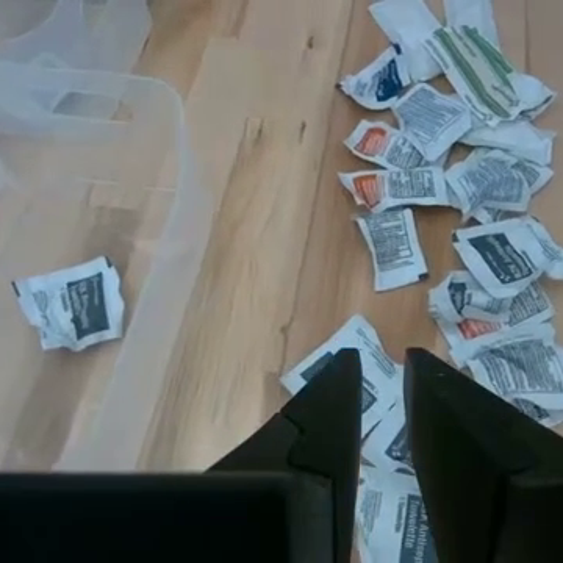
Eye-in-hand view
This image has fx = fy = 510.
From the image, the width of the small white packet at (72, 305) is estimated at 1.9 inches.
